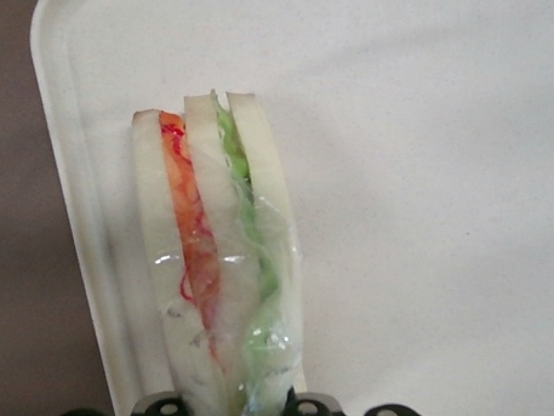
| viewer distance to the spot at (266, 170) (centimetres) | 16 |
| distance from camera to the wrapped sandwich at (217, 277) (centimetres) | 14 |
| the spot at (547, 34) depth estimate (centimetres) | 21 |
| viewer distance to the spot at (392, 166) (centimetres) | 21 |
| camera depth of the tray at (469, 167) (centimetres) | 22 |
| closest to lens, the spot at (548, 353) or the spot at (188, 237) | spot at (188, 237) |
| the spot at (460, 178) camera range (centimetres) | 22 |
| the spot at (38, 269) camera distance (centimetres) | 21 |
